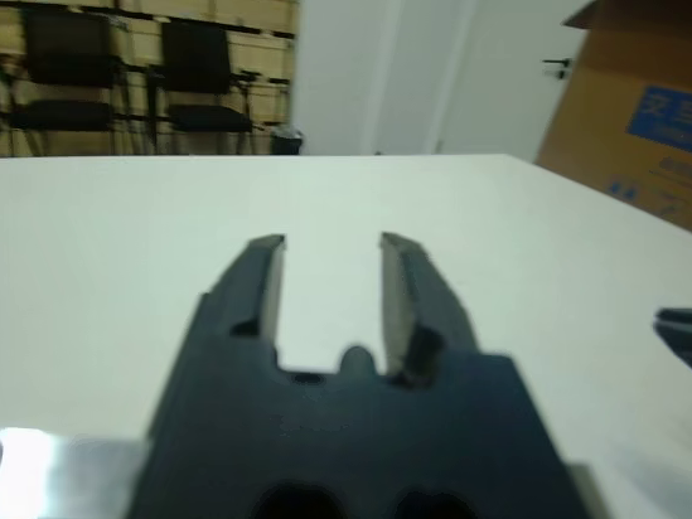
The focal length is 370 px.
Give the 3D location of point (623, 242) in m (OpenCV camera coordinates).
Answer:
(0.397, -0.024, 0.553)

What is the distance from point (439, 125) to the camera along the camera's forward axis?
219.1 centimetres

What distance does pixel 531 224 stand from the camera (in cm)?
55.7

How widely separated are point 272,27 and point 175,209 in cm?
190.6

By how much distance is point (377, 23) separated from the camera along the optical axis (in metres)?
1.93

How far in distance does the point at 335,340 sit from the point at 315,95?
2006mm

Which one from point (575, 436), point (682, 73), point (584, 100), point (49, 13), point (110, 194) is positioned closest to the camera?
point (575, 436)

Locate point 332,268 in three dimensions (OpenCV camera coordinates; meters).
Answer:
(-0.014, 0.009, 0.366)

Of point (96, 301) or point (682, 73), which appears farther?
point (682, 73)

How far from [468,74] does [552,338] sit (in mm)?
2020

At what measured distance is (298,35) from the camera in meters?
1.93

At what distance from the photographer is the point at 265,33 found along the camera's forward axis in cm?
194.2

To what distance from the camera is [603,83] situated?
45.65 inches

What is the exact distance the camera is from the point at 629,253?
520mm

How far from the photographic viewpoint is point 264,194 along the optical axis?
501 millimetres

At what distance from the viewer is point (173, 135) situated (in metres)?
1.79

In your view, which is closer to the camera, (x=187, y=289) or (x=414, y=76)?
(x=187, y=289)

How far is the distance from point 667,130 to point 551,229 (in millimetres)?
783

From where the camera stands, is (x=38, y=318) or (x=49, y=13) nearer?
(x=38, y=318)

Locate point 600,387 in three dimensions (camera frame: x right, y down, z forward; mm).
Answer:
(190, 96, 281)

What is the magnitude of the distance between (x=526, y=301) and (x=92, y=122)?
177.3 centimetres

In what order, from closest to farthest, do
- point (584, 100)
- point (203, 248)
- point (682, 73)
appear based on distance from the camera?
point (203, 248)
point (682, 73)
point (584, 100)

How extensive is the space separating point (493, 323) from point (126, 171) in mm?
492
